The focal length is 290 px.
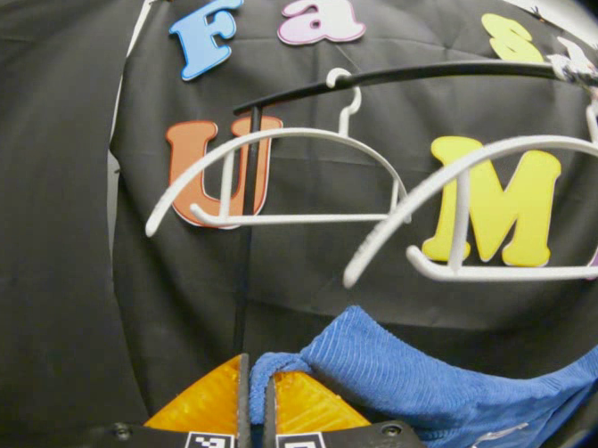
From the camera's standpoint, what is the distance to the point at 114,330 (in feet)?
2.01

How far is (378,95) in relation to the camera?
52.7 centimetres

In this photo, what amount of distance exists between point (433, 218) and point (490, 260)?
16.8 centimetres

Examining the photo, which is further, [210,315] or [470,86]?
[210,315]

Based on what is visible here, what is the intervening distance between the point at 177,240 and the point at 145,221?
0.11m

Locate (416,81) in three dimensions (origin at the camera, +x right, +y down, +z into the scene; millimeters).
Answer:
(264, -346, 507)

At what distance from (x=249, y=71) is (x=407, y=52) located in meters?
0.37

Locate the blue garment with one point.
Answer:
(430, 379)

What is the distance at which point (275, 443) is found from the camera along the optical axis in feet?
0.19

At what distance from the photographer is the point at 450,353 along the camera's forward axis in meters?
0.51

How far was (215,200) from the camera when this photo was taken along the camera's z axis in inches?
23.68

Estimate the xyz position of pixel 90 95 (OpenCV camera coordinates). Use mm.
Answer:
(-500, -376, 498)

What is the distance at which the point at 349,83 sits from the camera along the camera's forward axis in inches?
9.98

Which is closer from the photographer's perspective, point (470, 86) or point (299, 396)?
point (299, 396)

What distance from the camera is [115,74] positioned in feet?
1.78

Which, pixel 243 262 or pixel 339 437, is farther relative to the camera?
pixel 243 262

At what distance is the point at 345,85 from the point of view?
258 millimetres

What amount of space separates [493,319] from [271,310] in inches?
19.95

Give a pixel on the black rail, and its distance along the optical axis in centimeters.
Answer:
[448, 72], 18.6 centimeters
